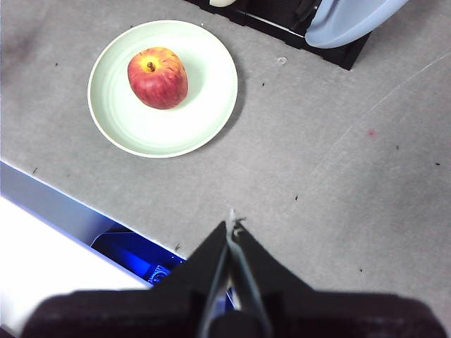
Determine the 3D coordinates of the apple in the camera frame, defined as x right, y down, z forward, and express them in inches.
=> [-3.4, -4.3, 14.7]
